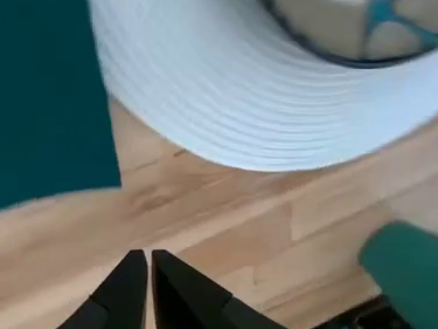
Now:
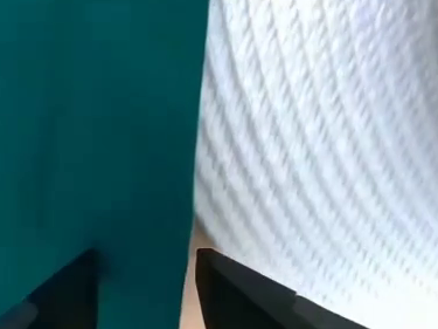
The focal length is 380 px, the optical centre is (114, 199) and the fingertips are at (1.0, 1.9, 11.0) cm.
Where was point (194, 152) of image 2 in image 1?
[96, 57]
